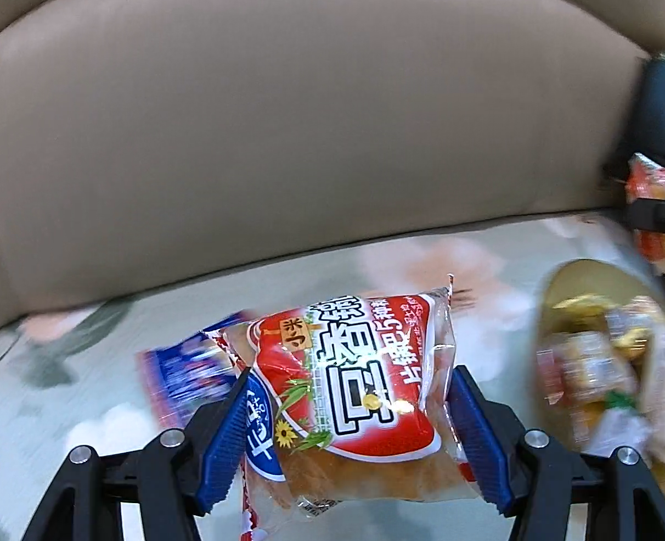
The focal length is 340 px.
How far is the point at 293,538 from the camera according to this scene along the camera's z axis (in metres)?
0.200

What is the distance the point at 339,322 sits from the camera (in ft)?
0.395

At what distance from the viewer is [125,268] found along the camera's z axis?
0.307 metres

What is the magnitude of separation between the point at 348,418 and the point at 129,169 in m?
0.278

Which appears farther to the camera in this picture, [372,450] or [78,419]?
[78,419]

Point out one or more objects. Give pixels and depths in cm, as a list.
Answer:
- red bread packet (353,402): 10.1 cm
- floral sofa seat (78,408): 26.7 cm

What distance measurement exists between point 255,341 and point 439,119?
0.295 metres

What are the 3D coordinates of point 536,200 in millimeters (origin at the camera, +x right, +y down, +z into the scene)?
(292, -106, 421)

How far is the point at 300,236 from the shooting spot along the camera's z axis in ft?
1.163

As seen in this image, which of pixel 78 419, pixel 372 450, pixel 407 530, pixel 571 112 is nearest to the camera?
pixel 372 450

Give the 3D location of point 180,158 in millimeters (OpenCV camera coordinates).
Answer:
(-133, -99, 265)

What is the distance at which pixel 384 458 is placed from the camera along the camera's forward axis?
9.4cm

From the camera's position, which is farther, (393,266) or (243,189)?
(393,266)

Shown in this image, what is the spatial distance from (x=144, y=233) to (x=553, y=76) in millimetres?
492

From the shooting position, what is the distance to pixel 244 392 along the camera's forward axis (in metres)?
0.104

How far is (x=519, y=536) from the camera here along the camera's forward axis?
4.2 cm

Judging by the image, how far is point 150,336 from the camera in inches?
13.24

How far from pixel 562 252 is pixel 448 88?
12.52 inches
